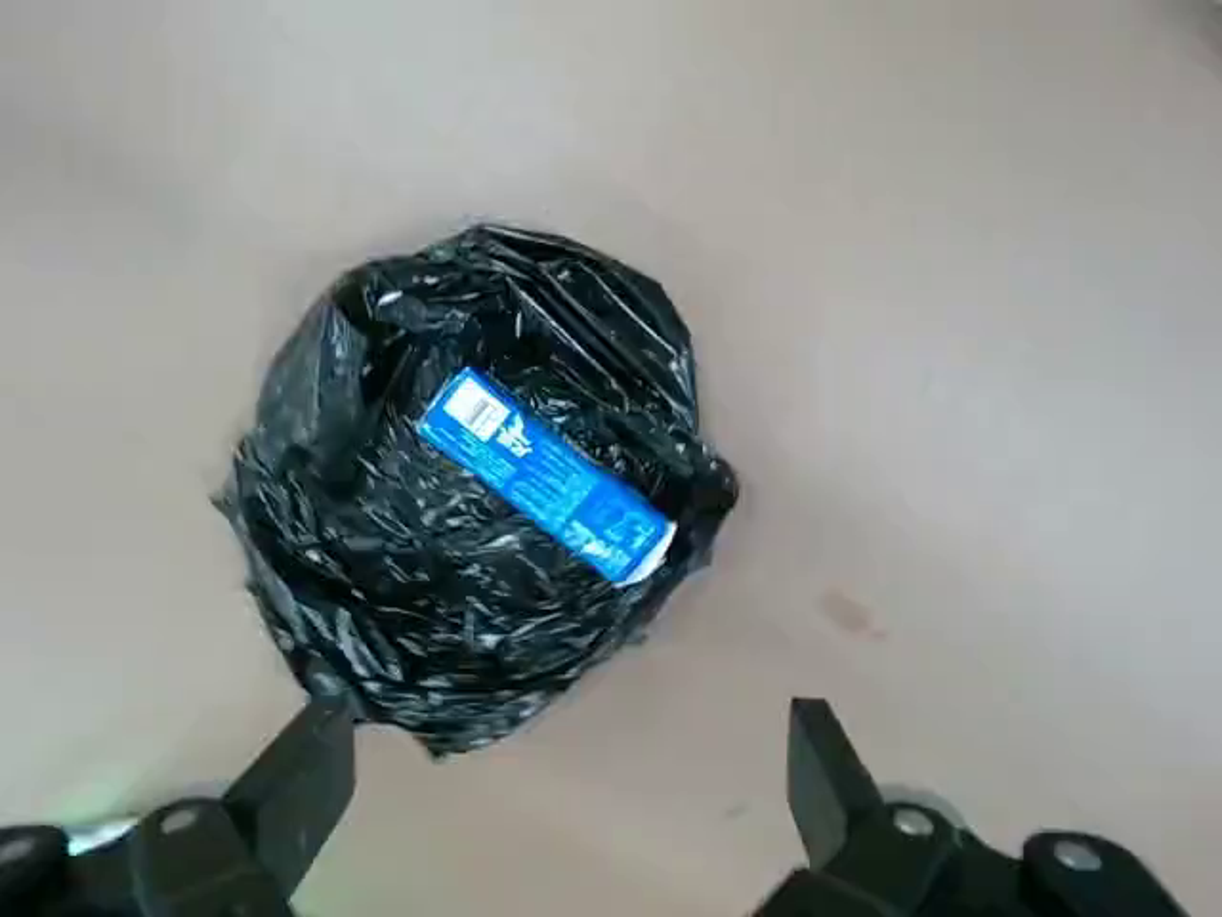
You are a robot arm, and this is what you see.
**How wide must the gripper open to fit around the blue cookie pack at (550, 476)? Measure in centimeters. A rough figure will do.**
Probably around 6 centimeters.

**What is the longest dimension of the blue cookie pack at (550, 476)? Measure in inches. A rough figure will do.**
Approximately 7 inches.

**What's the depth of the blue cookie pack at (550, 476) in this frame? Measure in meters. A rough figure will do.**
The camera is 0.49 meters from the blue cookie pack at (550, 476).

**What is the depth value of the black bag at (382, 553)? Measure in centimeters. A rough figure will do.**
56 centimeters, roughly.

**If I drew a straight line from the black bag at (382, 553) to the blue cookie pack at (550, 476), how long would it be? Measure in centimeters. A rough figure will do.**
roughly 16 centimeters

